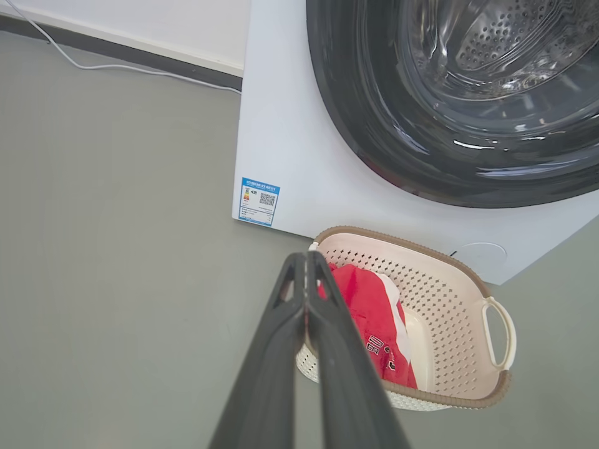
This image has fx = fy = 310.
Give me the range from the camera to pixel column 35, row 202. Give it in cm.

56.7 cm

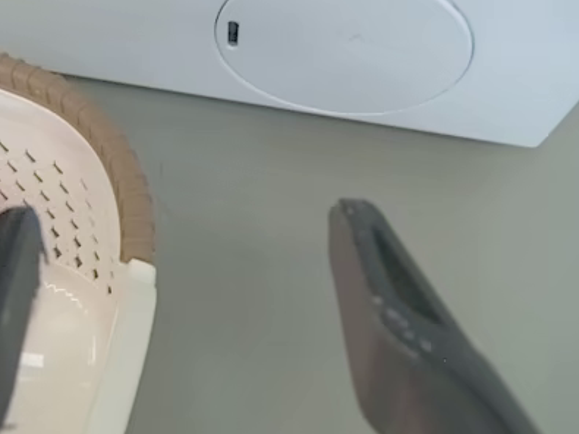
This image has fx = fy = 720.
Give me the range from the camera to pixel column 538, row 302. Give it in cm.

39.8 cm

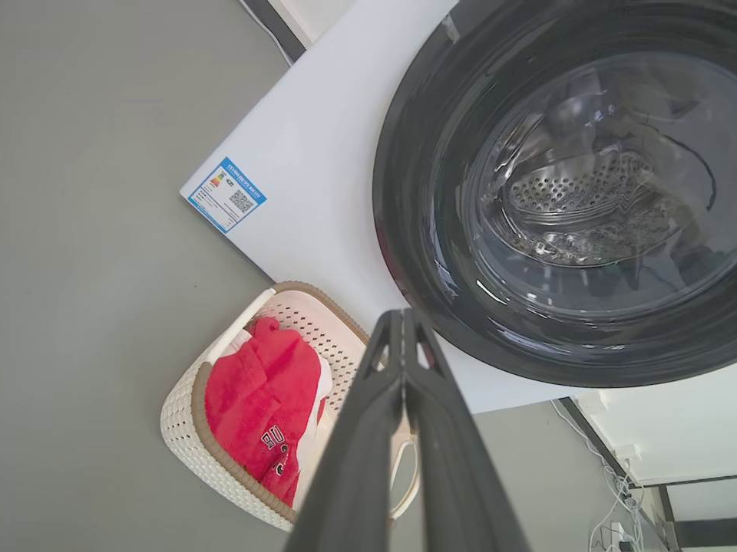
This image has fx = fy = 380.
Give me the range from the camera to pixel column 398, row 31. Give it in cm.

30.9 cm

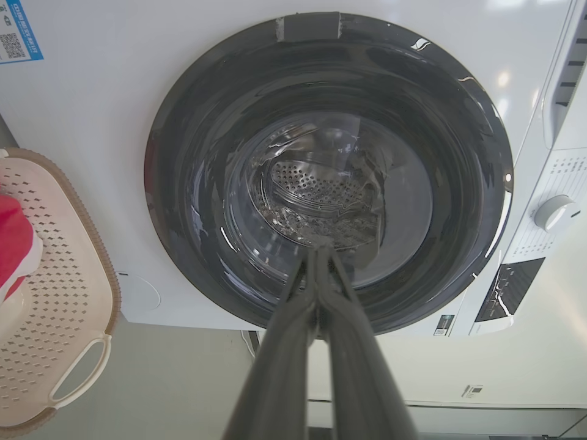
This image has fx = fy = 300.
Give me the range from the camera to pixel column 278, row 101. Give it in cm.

32.4 cm

